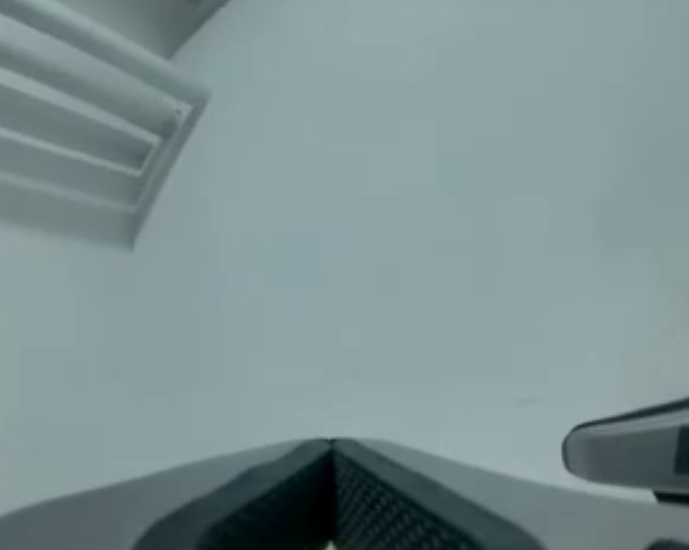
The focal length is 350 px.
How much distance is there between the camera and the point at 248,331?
2.665ft

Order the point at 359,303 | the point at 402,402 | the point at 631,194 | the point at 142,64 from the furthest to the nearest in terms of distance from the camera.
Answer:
the point at 142,64 → the point at 359,303 → the point at 402,402 → the point at 631,194

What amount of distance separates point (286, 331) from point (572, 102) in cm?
68.0

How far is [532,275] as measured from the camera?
19.58 inches

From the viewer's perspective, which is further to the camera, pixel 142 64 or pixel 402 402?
pixel 142 64

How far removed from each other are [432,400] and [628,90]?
58.0 cm

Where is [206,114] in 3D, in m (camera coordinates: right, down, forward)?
(-0.464, -0.546, 1.091)

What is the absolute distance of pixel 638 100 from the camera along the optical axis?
423mm

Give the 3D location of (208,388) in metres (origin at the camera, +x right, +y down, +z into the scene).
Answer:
(-0.350, 0.296, 0.863)

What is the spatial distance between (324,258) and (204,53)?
1.090 m

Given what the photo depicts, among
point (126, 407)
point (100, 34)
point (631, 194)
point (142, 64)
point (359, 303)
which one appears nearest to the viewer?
point (631, 194)

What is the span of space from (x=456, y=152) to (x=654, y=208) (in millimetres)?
323

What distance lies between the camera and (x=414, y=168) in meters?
0.634

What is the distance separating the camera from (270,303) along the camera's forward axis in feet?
2.583

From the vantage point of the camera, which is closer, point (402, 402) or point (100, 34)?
point (402, 402)

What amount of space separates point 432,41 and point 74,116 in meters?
1.240

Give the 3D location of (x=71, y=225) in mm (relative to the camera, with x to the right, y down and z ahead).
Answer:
(-978, -177, 1076)

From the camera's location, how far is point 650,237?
407mm

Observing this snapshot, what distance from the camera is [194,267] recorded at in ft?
3.213

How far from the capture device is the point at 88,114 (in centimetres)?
106.4

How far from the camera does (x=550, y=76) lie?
505 mm

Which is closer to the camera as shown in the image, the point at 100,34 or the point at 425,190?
the point at 425,190

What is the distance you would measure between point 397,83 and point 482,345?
535mm
